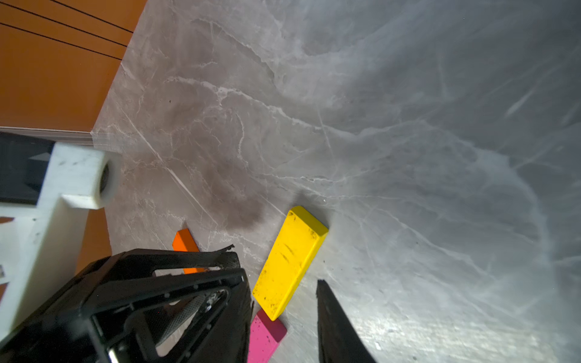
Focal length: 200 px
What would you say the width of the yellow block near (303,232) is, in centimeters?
Around 3.1 cm

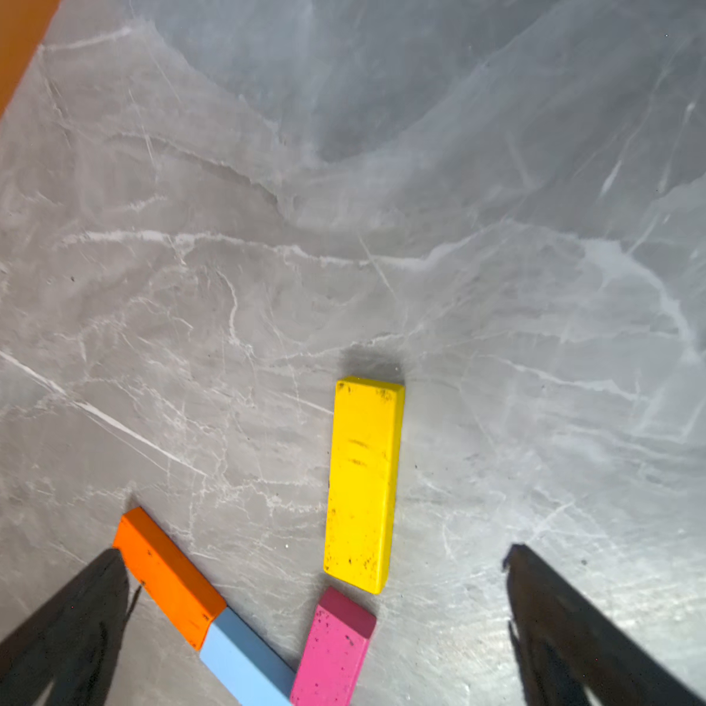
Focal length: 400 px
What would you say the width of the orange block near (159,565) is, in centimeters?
Around 3.3 cm

